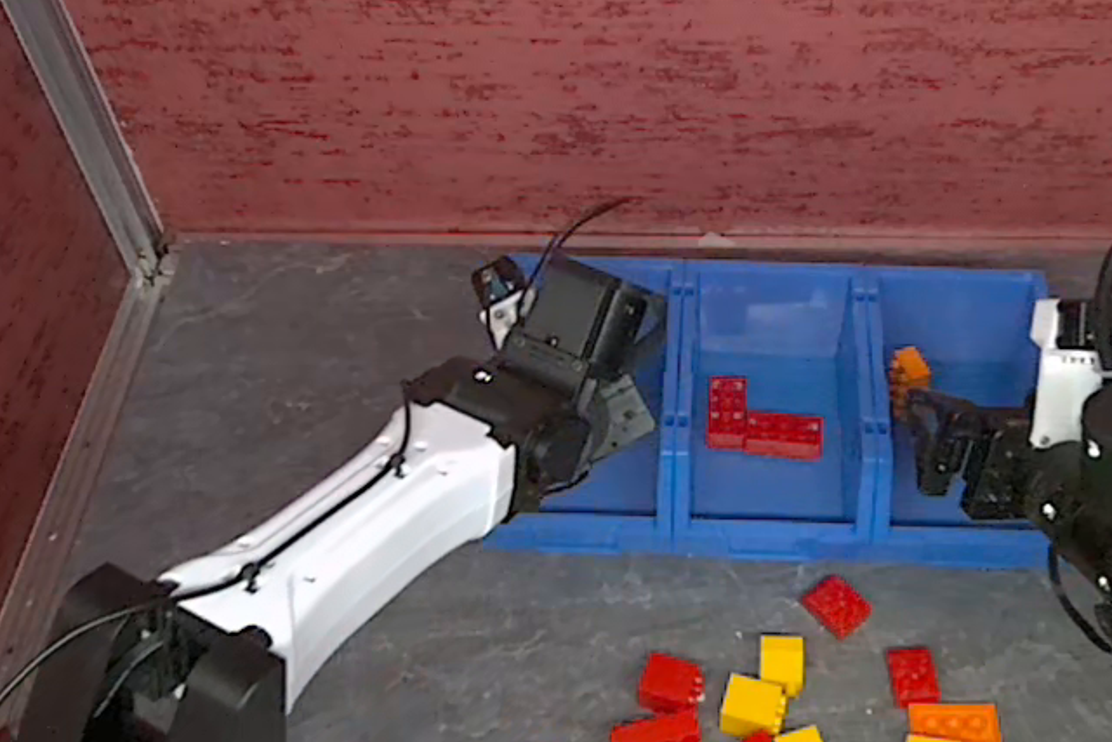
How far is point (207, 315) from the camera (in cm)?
119.1
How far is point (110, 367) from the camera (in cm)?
120.6
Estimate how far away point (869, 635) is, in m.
0.978
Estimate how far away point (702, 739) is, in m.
0.917
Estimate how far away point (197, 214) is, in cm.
126.6
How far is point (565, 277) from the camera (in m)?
0.710
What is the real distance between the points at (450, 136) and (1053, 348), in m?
0.637
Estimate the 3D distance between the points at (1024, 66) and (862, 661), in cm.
53.2
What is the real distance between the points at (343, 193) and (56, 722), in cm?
81.8
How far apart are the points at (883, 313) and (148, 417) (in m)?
0.653
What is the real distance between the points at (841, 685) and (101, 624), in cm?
61.4
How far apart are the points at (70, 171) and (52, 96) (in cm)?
7.8
